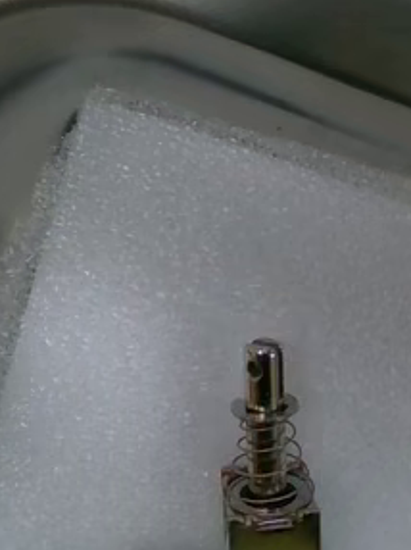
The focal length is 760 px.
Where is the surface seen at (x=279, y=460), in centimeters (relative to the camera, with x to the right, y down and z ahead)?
(1.1, 2.7, 11.1)

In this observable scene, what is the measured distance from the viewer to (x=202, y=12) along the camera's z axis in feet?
0.26

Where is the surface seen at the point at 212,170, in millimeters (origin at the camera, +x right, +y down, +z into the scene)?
(1, -15, 110)

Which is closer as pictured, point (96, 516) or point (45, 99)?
point (45, 99)

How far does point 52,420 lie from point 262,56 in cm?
6.7

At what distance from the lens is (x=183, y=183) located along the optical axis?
0.11 m

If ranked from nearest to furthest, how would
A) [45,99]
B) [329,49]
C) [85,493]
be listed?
[329,49], [45,99], [85,493]

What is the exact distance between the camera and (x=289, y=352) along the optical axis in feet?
0.39

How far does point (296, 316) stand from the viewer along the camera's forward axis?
0.12m

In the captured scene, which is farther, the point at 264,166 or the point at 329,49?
the point at 264,166

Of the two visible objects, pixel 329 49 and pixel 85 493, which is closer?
pixel 329 49

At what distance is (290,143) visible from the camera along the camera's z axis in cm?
10.9

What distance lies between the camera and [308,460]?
0.12 m

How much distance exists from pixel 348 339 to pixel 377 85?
0.05 metres

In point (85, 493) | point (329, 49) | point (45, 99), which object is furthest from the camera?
point (85, 493)

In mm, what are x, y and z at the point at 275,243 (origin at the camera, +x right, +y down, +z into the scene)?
(11, -5, 113)

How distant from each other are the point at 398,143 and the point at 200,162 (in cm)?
2.8

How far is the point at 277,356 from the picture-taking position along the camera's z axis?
0.11 metres

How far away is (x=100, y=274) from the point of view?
11.4 cm

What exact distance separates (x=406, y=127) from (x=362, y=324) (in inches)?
1.46

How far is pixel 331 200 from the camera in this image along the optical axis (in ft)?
0.37
